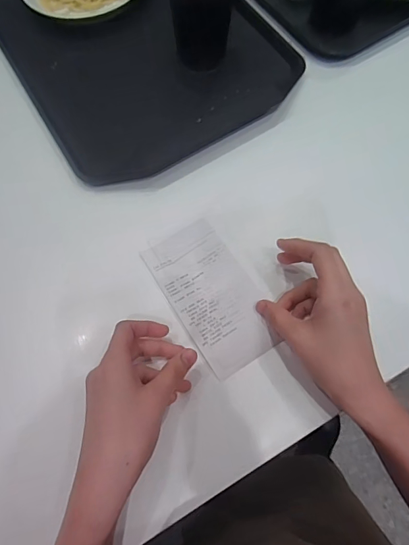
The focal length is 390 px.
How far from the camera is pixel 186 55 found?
438mm

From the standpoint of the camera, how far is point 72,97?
0.446m

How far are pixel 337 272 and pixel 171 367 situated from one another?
0.154 m

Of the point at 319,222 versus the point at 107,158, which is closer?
the point at 107,158

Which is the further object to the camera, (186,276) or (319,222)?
(319,222)

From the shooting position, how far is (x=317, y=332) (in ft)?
1.014

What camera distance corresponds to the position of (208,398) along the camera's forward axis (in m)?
0.349

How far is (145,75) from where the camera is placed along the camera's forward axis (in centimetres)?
46.3

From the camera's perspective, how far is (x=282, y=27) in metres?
0.473

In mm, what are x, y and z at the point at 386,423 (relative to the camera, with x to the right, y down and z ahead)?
(132, 110, 297)

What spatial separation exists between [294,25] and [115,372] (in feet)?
1.512

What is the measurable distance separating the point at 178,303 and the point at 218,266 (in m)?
0.055

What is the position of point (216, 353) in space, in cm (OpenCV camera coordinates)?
(1.0, 7.3, 35.7)

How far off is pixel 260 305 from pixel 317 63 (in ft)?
0.999

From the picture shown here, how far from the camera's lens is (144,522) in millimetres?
319

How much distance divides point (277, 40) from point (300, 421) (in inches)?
16.86

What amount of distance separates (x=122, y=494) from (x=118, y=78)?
438 millimetres

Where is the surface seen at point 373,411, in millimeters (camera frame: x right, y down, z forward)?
(124, 102, 297)

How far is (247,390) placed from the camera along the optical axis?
353 millimetres

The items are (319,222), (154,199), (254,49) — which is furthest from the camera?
(319,222)

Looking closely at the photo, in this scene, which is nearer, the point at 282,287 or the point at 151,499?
the point at 151,499

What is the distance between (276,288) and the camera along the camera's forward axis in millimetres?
381

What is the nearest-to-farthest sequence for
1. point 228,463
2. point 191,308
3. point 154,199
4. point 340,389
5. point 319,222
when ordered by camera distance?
point 340,389, point 228,463, point 191,308, point 154,199, point 319,222
